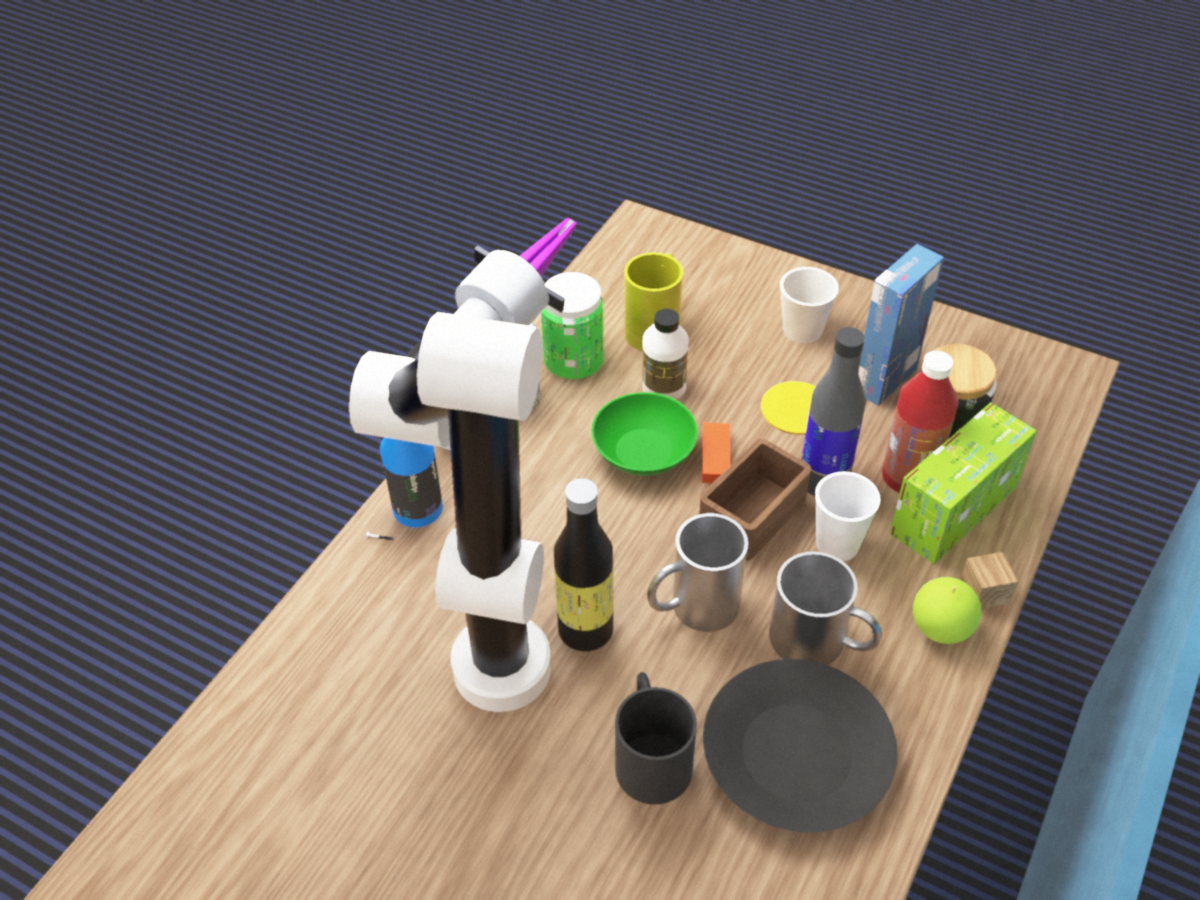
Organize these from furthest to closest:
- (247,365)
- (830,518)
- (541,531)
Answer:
(247,365), (541,531), (830,518)

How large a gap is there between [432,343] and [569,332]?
1.800ft

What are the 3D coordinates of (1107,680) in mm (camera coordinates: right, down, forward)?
(745, 339, 1895)

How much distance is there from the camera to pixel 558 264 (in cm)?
291.7

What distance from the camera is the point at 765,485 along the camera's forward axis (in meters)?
1.522

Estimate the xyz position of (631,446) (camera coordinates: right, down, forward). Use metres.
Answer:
(0.038, -0.004, 1.564)

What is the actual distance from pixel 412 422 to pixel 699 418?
51.9 centimetres

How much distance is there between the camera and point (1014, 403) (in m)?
1.611

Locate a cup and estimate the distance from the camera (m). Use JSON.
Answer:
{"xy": [848, 504], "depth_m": 1.451}

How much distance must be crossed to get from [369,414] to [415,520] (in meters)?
0.319

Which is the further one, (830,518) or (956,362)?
(956,362)

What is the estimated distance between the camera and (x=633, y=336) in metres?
1.669

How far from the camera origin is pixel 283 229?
3010mm

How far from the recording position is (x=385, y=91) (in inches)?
133.40

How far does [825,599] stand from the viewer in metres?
1.388

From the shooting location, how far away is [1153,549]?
2.366m

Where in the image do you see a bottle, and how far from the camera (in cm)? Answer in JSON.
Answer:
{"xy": [836, 411], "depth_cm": 140.6}

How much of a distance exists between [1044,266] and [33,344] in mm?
2221
